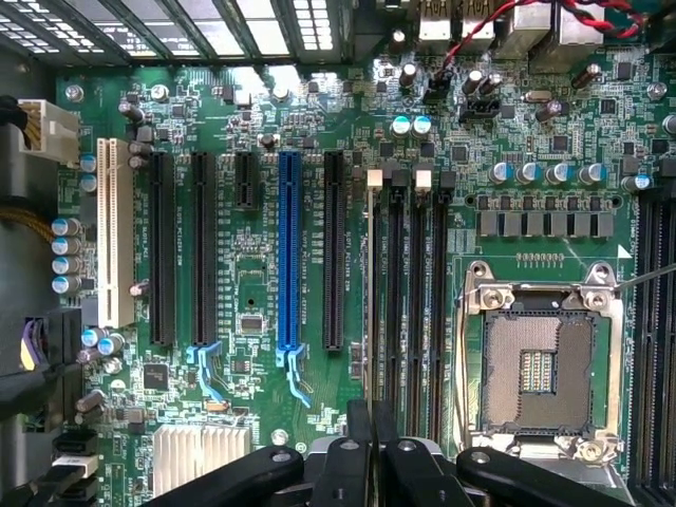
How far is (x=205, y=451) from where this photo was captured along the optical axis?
0.195 metres

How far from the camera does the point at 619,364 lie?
0.631 ft

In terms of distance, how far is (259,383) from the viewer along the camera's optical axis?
0.660 ft

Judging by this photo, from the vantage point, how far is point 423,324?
19.5cm

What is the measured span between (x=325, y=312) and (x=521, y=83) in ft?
0.454

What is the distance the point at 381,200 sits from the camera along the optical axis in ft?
0.633

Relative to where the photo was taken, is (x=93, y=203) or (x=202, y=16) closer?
(x=202, y=16)

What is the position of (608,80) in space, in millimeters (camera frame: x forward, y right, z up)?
(188, 124, 81)

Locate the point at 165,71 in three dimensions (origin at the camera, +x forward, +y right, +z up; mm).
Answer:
(197, -82, 90)

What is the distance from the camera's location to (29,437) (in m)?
0.197

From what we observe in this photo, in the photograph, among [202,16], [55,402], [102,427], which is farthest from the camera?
[102,427]

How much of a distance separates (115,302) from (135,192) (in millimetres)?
53

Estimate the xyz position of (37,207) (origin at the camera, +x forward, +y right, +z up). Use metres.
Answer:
(0.195, -0.142, 0.024)

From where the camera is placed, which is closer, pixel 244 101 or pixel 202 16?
pixel 202 16

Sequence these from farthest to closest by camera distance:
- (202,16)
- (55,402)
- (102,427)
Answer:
(102,427) → (55,402) → (202,16)

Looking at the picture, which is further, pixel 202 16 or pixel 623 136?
pixel 623 136

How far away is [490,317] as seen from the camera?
0.632ft

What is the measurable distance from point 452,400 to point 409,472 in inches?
4.53

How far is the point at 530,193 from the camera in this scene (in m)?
0.192

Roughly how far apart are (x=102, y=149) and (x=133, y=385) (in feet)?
0.371

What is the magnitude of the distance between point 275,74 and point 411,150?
74mm

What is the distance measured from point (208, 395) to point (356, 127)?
0.147 m

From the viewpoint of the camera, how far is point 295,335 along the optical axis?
19.2cm
